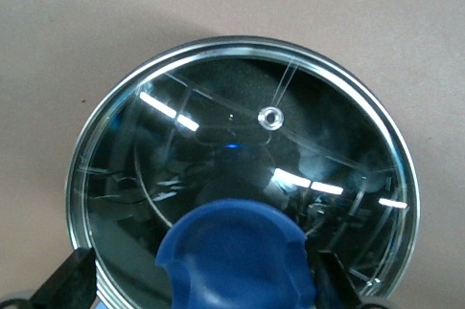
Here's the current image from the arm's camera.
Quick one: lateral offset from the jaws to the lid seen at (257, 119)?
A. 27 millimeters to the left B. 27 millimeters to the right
B. 27 millimeters to the right
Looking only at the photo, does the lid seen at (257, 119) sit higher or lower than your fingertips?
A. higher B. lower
A. higher
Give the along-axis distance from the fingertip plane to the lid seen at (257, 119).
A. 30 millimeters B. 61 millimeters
B. 61 millimeters
